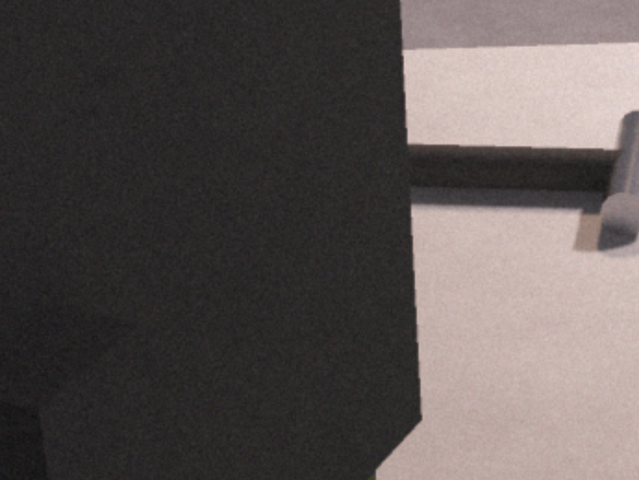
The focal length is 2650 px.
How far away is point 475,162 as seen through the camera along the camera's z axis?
1499 mm

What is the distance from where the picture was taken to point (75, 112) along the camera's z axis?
2.639 ft

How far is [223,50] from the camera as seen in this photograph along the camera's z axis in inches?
34.56

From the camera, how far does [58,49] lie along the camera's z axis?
791 mm

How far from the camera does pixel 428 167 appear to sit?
1.504 meters

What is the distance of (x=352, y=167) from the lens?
3.207ft

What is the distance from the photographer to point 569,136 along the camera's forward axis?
1.572 m

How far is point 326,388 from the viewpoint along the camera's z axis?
98.9 cm

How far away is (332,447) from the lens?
3.286ft
